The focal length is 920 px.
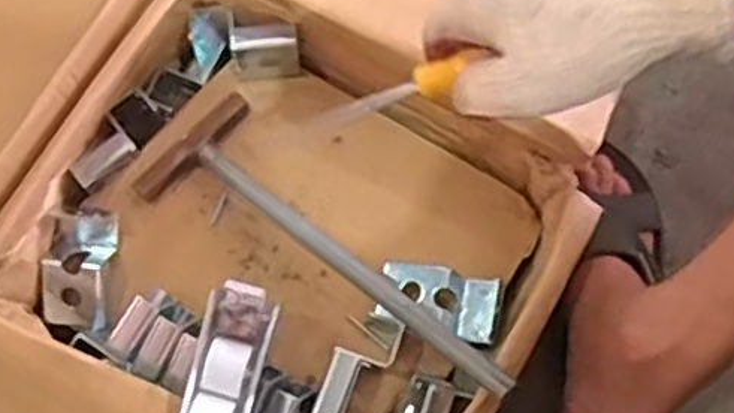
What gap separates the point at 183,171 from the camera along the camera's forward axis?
68.0 centimetres

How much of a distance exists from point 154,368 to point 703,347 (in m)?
0.359

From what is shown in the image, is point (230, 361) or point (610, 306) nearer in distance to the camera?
point (230, 361)

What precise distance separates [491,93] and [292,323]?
28.8 cm

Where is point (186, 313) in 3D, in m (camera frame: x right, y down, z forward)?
(-0.129, 0.076, 0.650)

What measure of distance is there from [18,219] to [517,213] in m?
0.356

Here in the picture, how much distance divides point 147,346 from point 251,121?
187 millimetres

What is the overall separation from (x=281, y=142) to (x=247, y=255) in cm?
8.9

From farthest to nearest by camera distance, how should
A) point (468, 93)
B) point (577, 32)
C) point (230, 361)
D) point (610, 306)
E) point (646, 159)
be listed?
point (646, 159) → point (610, 306) → point (230, 361) → point (468, 93) → point (577, 32)

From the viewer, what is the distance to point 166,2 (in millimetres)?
660

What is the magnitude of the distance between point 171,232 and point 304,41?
176 millimetres

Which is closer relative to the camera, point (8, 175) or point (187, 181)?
point (8, 175)

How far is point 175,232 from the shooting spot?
2.207 ft

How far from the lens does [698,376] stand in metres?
0.591

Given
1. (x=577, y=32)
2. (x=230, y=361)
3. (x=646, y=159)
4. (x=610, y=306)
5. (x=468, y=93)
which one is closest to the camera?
(x=577, y=32)

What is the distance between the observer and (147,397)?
0.588 meters

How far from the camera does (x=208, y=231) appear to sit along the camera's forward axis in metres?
0.675

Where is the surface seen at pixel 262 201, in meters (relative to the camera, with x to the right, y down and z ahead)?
(-0.074, -0.004, 0.652)

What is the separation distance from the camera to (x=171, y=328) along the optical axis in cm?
61.6

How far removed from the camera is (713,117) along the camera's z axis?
77.1cm

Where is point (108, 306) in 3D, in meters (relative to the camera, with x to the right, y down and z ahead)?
(-0.186, 0.072, 0.652)

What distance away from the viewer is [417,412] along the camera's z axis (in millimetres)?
622
